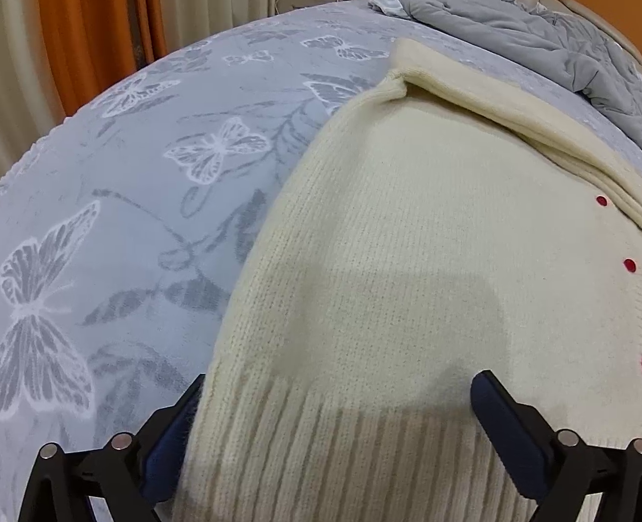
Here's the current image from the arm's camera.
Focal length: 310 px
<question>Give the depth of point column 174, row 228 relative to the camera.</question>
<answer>14.4 cm</answer>
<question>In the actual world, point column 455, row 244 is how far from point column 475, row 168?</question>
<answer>7.8 cm</answer>
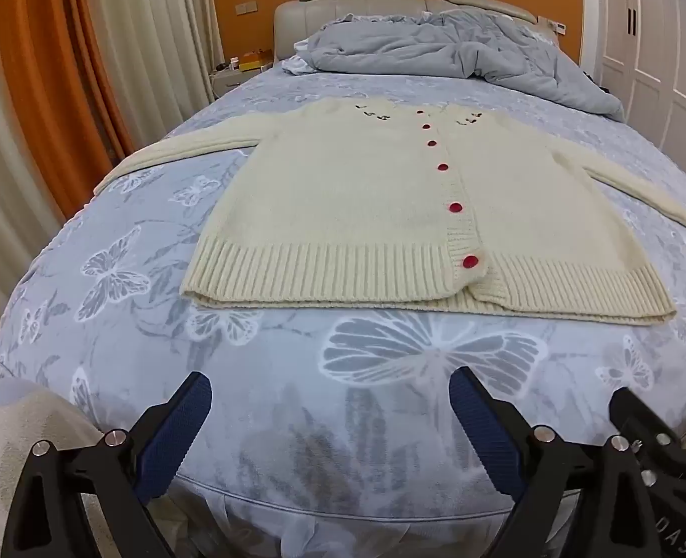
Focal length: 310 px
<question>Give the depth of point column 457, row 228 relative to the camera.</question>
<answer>25.4 cm</answer>
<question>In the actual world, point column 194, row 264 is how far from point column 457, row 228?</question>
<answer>22.3 cm</answer>
